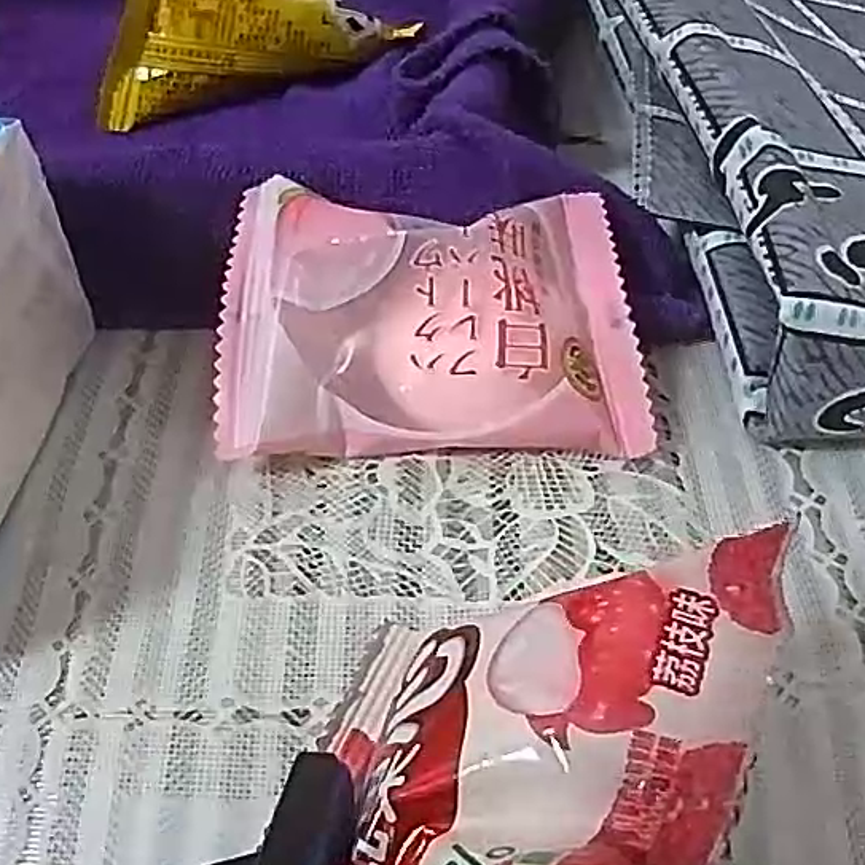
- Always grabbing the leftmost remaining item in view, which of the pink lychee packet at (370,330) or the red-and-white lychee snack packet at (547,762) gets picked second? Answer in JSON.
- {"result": "the red-and-white lychee snack packet"}
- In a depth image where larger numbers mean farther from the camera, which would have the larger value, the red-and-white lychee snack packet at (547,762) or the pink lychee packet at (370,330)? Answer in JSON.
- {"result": "the pink lychee packet"}
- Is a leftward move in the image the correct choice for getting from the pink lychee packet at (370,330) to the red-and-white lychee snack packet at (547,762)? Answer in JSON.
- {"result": "no"}
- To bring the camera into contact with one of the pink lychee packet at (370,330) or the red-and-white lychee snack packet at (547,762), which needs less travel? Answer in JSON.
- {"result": "the red-and-white lychee snack packet"}
